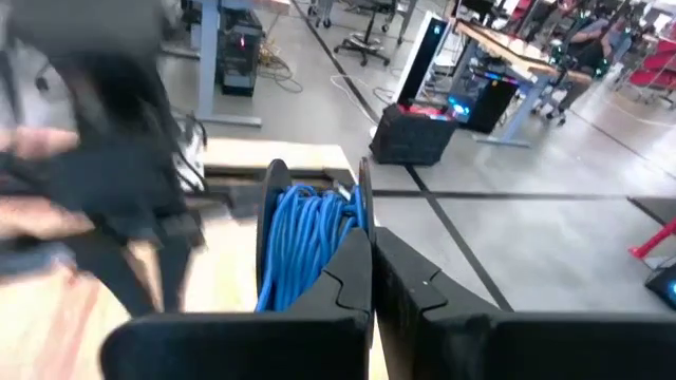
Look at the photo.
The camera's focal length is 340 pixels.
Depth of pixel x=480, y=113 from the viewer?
That's 3.20 metres.

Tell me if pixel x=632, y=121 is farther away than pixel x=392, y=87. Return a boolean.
true

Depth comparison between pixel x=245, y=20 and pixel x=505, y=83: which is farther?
The farther one is pixel x=505, y=83.

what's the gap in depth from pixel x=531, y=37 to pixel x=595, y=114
1.58 metres, approximately.

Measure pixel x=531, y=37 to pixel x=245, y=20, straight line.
Just about 2.63 metres.

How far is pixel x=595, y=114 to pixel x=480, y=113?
Approximately 2.78 metres.

